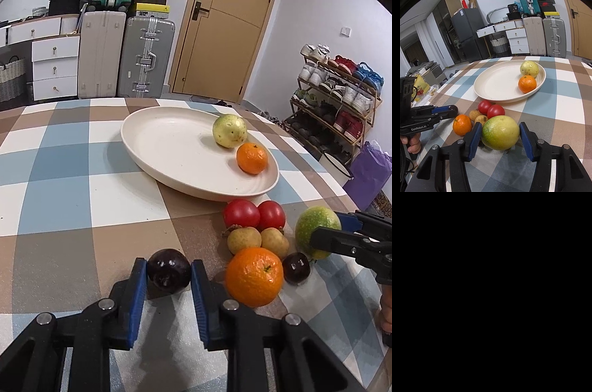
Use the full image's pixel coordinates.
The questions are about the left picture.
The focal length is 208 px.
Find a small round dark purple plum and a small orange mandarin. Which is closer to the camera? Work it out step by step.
Small round dark purple plum: at (168, 273), depth ~ 12.2 cm
Small orange mandarin: at (252, 158), depth ~ 27.1 cm
Compare the depths: 12.2 < 27.1
Answer: small round dark purple plum
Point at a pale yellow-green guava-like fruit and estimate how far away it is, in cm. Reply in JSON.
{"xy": [229, 131], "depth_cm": 29.6}
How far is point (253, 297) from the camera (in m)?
0.14
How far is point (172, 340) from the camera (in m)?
0.13
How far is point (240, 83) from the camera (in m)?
2.27
